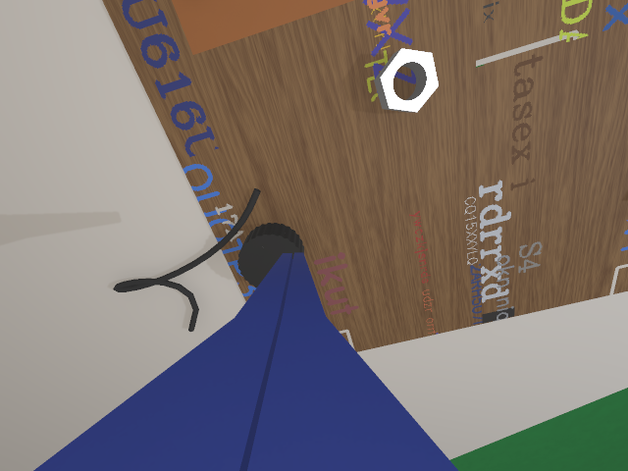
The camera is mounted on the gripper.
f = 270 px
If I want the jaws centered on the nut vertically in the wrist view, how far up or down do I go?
0.08 meters up.

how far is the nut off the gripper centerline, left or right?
0.08 meters right.

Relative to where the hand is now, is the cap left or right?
Left.

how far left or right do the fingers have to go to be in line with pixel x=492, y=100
0.13 meters right.

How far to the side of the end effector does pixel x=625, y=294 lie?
0.31 meters right.

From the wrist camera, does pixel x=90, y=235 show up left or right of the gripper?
Left.

